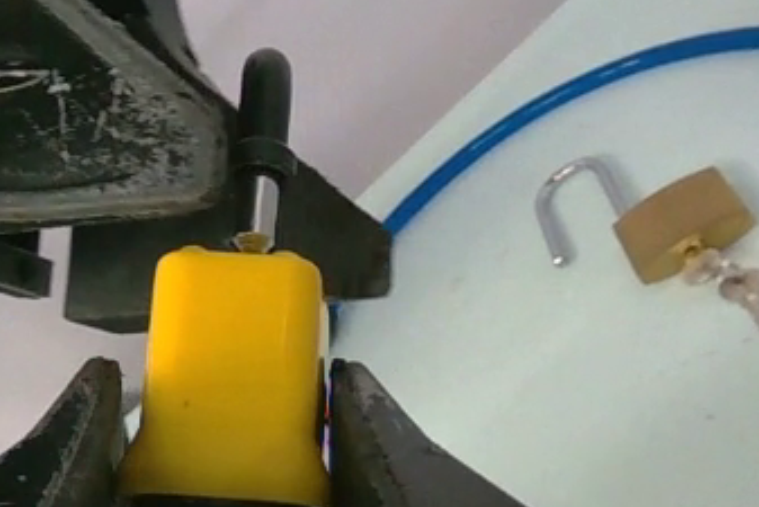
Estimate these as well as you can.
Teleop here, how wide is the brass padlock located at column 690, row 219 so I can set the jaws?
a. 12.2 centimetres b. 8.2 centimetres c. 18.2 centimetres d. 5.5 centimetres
d.
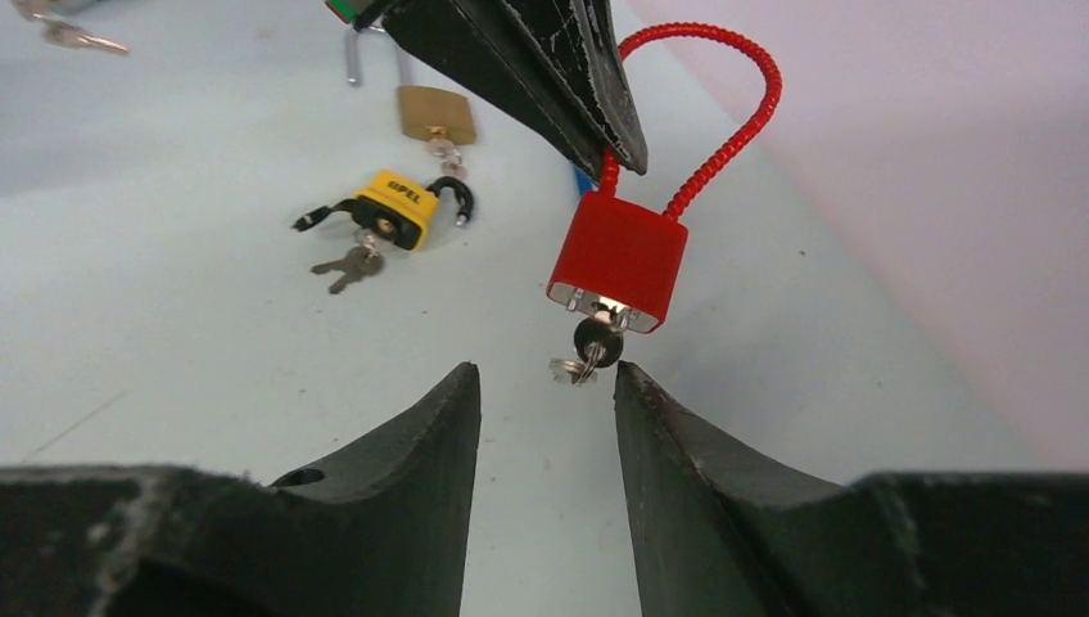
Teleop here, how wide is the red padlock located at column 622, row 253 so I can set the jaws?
3.2 centimetres
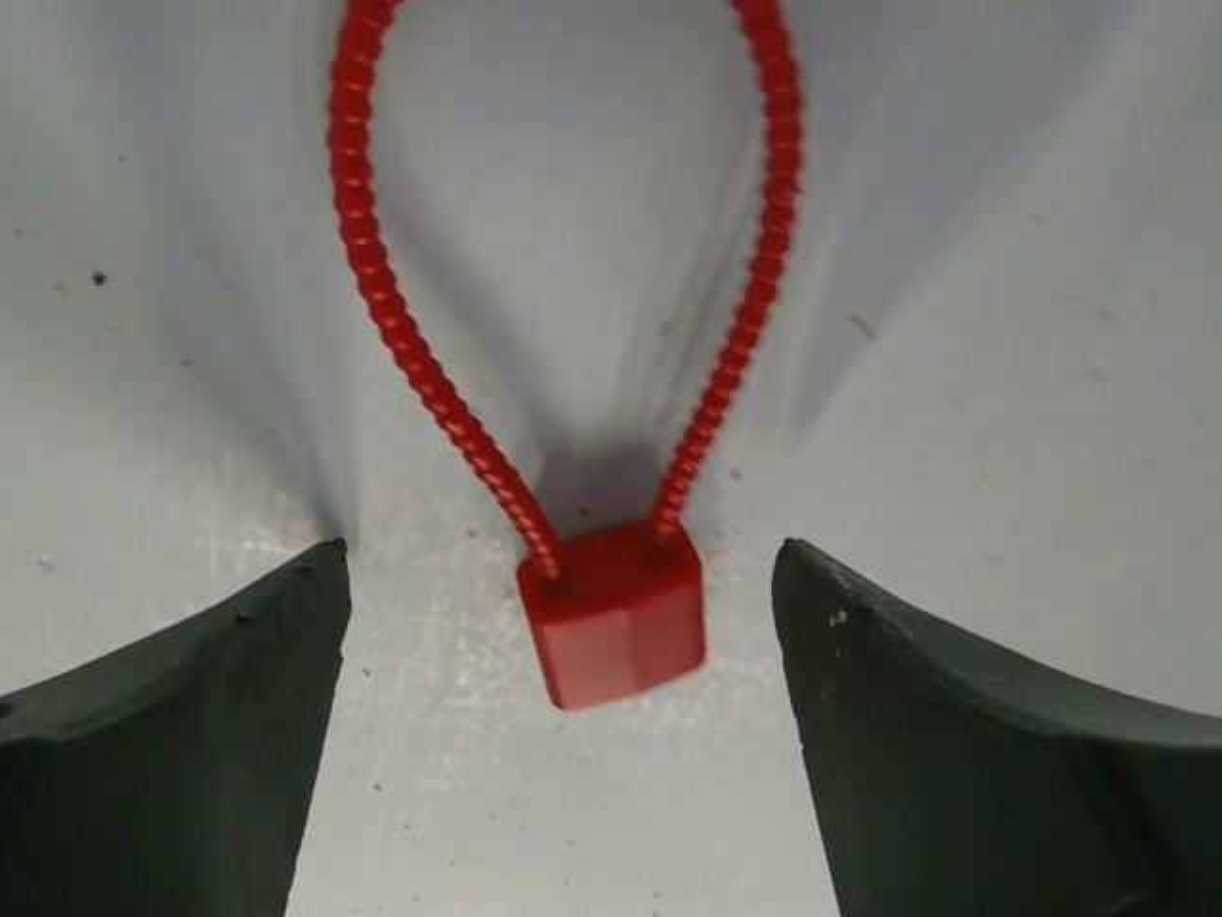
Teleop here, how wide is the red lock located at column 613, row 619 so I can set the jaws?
3.2 centimetres
